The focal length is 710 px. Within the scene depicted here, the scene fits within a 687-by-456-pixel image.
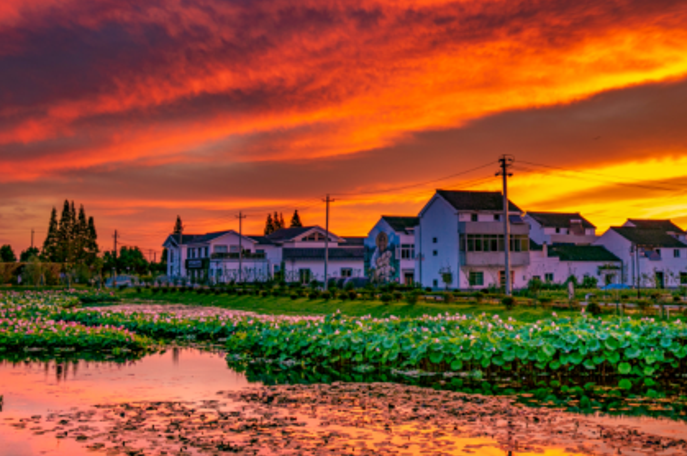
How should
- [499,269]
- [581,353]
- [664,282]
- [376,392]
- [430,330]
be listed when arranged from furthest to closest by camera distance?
1. [664,282]
2. [499,269]
3. [430,330]
4. [581,353]
5. [376,392]

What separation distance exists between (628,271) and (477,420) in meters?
74.9

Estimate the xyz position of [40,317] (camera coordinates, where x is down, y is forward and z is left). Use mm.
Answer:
(3730, 28655, 12614)

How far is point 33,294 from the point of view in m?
56.4

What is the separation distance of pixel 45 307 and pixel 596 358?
28.6m

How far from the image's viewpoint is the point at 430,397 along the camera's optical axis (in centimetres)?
1278

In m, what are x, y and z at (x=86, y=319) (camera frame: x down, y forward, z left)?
(3.86, 29.32, 10.89)

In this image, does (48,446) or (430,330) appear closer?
(48,446)

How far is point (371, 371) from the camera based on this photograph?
1678 centimetres

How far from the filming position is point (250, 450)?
8.58m

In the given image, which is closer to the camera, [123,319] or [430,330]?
[430,330]

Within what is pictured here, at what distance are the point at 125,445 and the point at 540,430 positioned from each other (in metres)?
5.57

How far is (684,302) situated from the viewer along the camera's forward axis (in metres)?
33.9

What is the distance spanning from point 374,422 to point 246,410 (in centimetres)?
219

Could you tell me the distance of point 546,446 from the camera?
901 cm

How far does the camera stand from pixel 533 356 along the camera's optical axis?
52.4ft

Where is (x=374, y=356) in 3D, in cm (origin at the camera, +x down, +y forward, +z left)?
(319, 1772, -76)

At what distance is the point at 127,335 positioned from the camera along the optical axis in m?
22.6

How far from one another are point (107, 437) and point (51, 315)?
80.4 ft

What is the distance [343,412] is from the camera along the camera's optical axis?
11.2 metres

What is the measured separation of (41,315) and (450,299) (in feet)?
66.7

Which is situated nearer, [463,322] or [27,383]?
[27,383]

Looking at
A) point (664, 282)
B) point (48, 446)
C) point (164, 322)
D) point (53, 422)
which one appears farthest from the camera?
point (664, 282)
